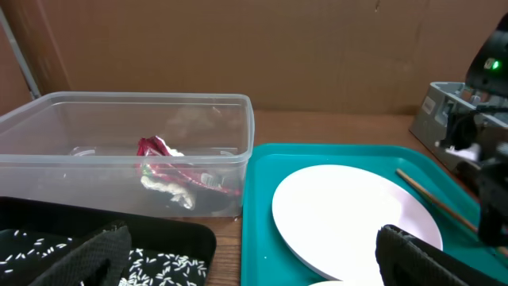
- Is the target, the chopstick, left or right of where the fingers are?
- right
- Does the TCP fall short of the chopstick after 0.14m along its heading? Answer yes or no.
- yes
